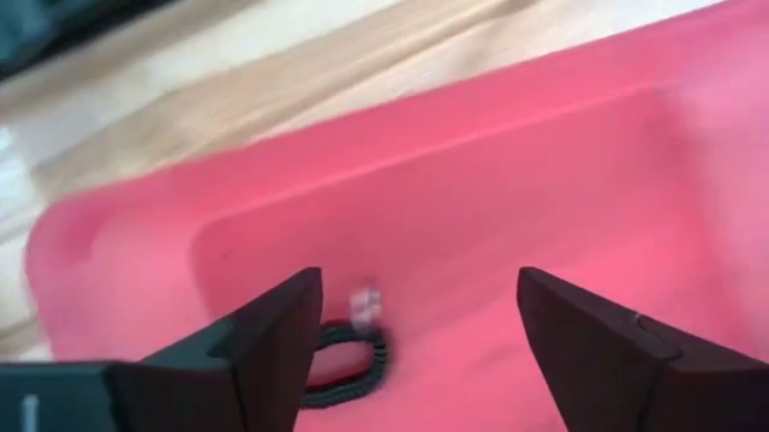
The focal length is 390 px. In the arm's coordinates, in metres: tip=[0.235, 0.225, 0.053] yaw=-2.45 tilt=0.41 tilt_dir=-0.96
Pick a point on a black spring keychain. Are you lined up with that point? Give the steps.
Black spring keychain: at (349, 389)
Spot straight below the gripper: (406, 272)
Gap right in the picture: about -0.025 m
Gap up in the picture: about -0.049 m
Picture right, in the arm's axes = (cos(yaw), sin(yaw)) = (cos(-2.45), sin(-2.45)) = (-0.770, -0.638)
Picture up, in the arm's axes = (-sin(yaw), cos(yaw)) = (0.638, -0.770)
Move = gap right * picture right + gap up * picture up = -0.025 * (-0.770, -0.638) + (-0.049) * (0.638, -0.770) = (-0.012, 0.054) m
New position = tip + move = (0.235, 0.225) + (-0.012, 0.054) = (0.223, 0.279) m
Length of the move = sqrt((-0.012)^2 + 0.054^2) = 0.055 m
Lined up (within 0.02 m)? 0.055 >= 0.02, so no
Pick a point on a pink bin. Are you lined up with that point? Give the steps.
Pink bin: at (572, 166)
Spot straight below the gripper: (406, 272)
Gap right in the picture: about 0.074 m
Gap up in the picture: about 0.047 m
Picture right, in the arm's axes = (cos(yaw), sin(yaw)) = (cos(-2.45), sin(-2.45)) = (-0.770, -0.638)
Picture up, in the arm's axes = (-sin(yaw), cos(yaw)) = (0.638, -0.770)
Move = gap right * picture right + gap up * picture up = 0.074 * (-0.770, -0.638) + 0.047 * (0.638, -0.770) = (-0.027, -0.083) m
New position = tip + move = (0.235, 0.225) + (-0.027, -0.083) = (0.208, 0.142) m
Length of the move = sqrt((-0.027)^2 + (-0.083)^2) = 0.087 m
Lined up (within 0.02 m)? 0.087 >= 0.02, so no
